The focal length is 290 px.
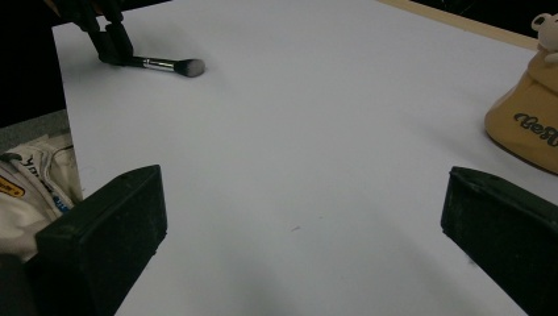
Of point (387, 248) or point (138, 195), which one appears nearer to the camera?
point (138, 195)

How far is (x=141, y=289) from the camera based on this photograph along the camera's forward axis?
16.7 cm

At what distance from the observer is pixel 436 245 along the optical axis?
179 mm

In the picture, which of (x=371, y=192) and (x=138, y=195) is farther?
(x=371, y=192)

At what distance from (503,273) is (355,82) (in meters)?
0.272

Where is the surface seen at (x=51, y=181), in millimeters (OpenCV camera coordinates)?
(-249, 26, 312)

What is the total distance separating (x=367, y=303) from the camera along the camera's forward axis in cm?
15.7

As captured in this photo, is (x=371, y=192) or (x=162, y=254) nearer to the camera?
(x=162, y=254)

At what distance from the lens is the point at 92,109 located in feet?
0.990

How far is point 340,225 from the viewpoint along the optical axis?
192mm

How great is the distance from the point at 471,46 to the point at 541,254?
1.291 feet

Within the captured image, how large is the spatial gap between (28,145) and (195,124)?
0.234 meters

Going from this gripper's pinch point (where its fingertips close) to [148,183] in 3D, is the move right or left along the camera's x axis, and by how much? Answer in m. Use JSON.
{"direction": "left", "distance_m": 0.045}

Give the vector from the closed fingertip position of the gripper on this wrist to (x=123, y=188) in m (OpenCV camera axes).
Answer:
(-0.049, 0.002, -0.039)

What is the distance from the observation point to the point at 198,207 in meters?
0.208

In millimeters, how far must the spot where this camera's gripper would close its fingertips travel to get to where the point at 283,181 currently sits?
110

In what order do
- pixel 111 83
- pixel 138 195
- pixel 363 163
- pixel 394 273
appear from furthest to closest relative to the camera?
pixel 111 83 > pixel 363 163 > pixel 394 273 > pixel 138 195

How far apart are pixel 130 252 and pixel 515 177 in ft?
0.849

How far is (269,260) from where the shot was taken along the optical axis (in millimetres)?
177

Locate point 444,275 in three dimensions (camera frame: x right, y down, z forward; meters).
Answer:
(0.096, 0.069, 0.165)

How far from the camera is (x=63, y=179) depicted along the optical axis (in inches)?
12.76

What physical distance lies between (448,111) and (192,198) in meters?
0.246

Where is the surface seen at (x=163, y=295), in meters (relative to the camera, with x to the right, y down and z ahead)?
(-0.066, 0.080, 0.165)

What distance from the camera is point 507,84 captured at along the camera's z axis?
30.1 cm

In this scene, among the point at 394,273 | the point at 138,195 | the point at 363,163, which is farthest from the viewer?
the point at 363,163

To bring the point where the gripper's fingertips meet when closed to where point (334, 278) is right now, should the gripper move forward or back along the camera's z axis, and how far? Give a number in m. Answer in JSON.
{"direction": "forward", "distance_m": 0.055}
